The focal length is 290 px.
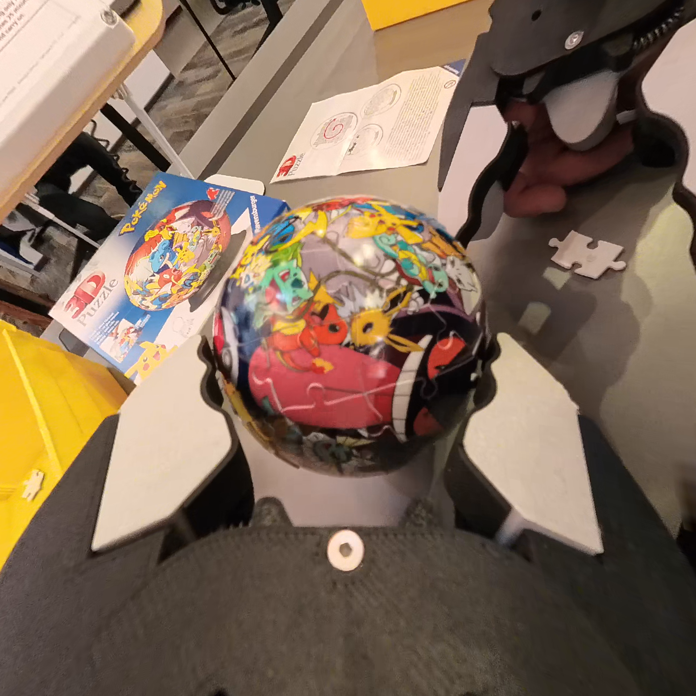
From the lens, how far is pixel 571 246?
18.8 centimetres

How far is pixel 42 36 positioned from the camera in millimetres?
248

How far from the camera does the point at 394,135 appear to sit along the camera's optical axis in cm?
31.1

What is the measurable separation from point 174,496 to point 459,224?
0.171m

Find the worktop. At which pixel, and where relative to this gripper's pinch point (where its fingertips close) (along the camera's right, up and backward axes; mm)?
(621, 339), offset (149, -6, -17)

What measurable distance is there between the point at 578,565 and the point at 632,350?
15.8 cm

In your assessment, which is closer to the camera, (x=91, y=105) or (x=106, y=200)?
(x=91, y=105)

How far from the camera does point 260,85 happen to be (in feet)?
1.739

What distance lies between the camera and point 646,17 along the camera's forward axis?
0.106 m

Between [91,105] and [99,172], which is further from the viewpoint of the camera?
[99,172]

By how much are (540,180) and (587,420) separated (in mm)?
171

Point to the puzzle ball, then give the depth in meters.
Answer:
(348, 331), 0.086 meters

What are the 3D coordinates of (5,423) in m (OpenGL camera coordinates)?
(-0.376, -0.083, -0.321)

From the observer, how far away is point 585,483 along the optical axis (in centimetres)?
6.3

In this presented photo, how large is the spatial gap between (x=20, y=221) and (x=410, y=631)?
8.518ft

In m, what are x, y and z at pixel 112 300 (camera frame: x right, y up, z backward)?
(-0.219, 0.044, -0.272)

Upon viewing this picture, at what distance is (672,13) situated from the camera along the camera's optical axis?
0.108 meters

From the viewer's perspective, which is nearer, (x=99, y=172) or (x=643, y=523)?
(x=643, y=523)

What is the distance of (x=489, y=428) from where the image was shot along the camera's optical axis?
0.075 metres
